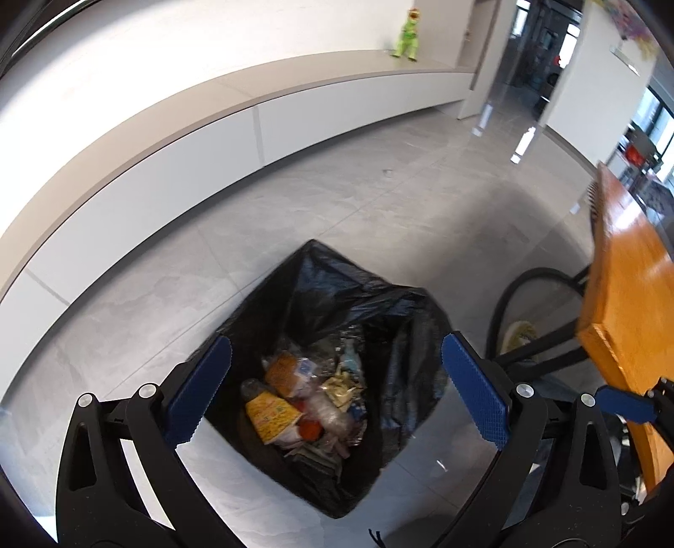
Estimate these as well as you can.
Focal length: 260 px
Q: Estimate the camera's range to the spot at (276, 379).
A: I'd say 0.447 meters.
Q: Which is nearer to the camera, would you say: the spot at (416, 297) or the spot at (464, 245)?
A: The spot at (416, 297), by the look of it.
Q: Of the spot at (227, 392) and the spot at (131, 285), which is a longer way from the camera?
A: The spot at (131, 285) is further.
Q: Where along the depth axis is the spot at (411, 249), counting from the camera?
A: About 0.727 meters from the camera.
